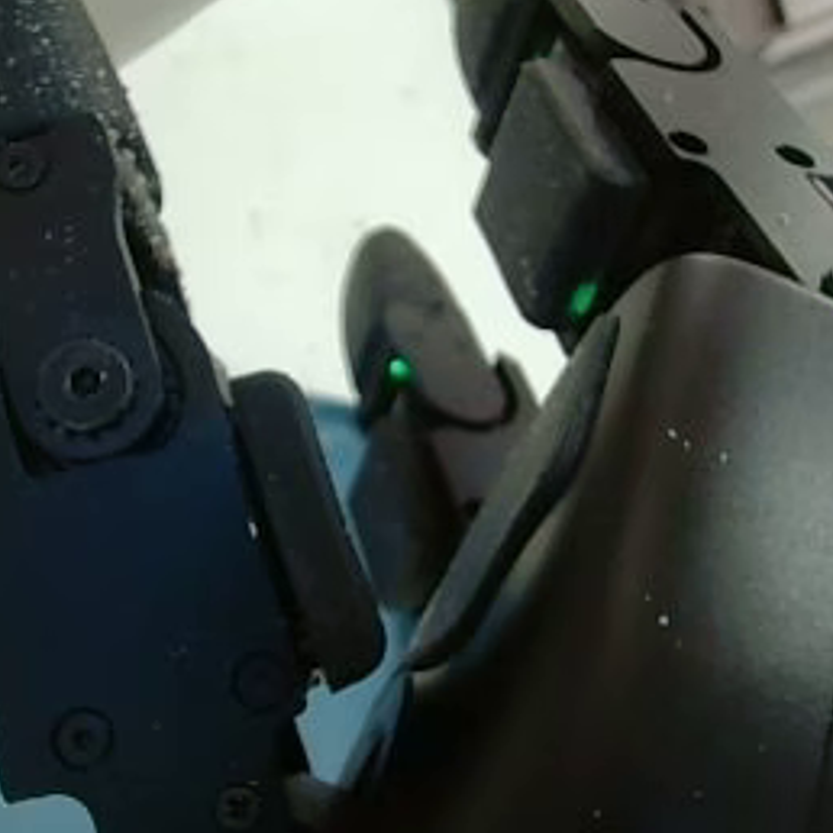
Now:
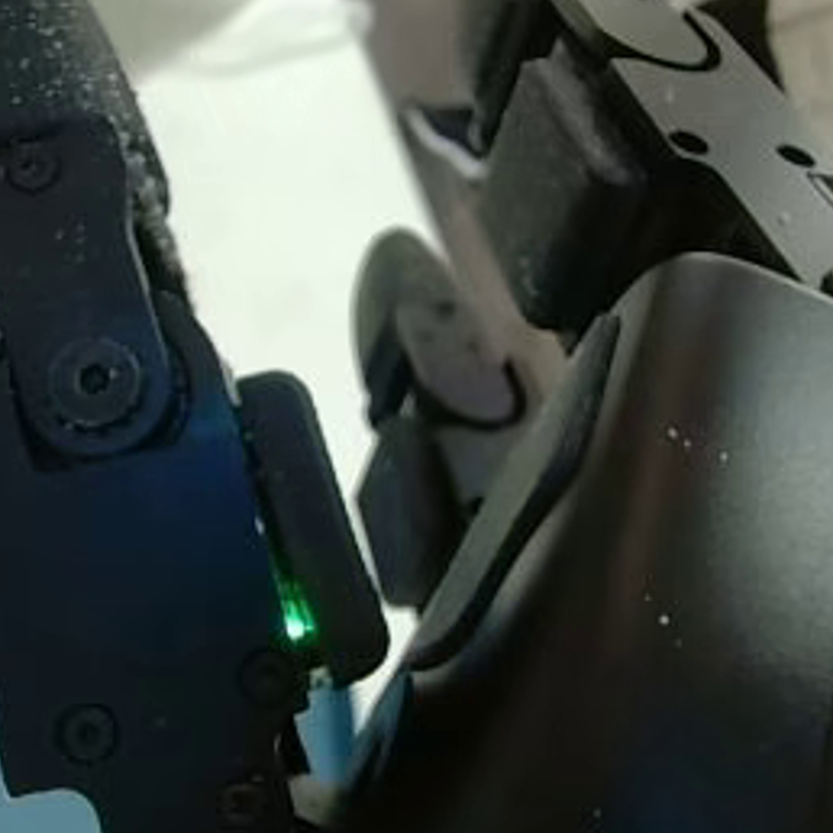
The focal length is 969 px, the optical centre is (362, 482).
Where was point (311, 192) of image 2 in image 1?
[378, 111]
